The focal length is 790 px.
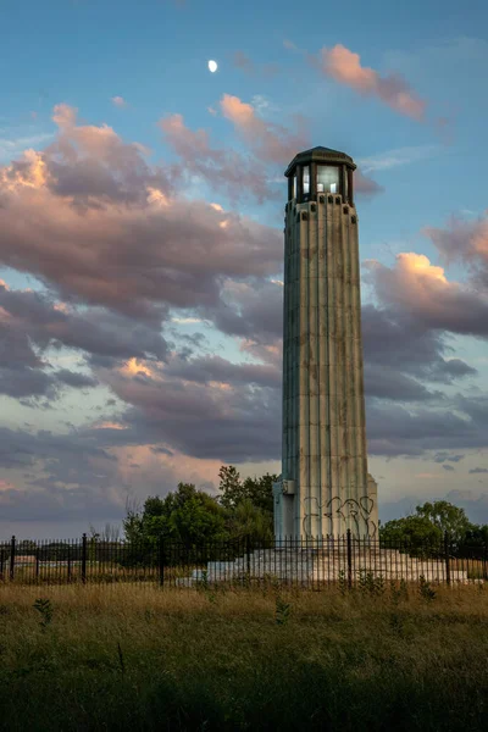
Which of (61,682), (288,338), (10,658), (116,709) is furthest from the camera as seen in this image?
(288,338)

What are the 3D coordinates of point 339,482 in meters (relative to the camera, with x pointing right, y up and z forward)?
(3.71, -4.52, 30.78)

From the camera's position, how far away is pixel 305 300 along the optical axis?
105 feet

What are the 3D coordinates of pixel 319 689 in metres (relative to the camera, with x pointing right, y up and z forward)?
(0.96, -4.16, 10.19)

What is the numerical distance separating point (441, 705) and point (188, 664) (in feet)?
14.1

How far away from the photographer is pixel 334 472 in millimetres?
30766

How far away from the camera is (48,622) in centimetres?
1698

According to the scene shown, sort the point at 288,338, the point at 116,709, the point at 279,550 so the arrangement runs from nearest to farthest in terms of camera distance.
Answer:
the point at 116,709 → the point at 279,550 → the point at 288,338

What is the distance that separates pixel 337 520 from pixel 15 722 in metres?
22.3

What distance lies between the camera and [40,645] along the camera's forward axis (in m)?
14.5

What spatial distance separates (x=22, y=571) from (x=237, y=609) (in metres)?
16.6

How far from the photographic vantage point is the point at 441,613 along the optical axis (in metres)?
18.6

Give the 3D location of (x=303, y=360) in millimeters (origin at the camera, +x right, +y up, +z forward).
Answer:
(2353, 218, 31578)

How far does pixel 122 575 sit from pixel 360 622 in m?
17.2

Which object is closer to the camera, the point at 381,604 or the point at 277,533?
the point at 381,604

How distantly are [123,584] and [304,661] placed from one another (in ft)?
41.9

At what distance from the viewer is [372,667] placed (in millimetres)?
11633

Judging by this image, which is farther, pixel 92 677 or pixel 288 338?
pixel 288 338

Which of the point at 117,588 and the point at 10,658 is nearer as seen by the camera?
the point at 10,658

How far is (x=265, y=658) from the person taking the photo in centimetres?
1288

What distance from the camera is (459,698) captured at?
991cm

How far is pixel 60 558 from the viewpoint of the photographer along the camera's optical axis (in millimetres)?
45062

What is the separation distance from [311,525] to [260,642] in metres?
15.8
